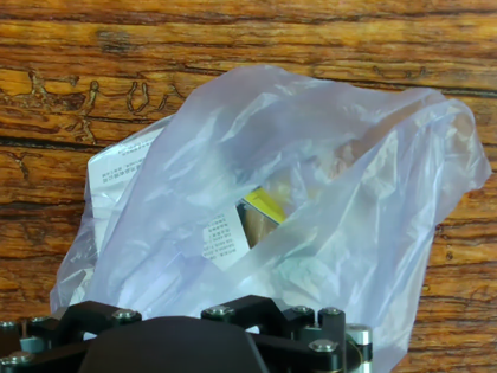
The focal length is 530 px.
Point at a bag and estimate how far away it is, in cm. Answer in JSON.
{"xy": [366, 207], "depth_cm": 33.6}
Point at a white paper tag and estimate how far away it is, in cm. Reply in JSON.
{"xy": [116, 164], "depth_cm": 41.4}
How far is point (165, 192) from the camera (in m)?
0.356
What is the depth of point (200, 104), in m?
0.369
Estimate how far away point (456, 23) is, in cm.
44.1
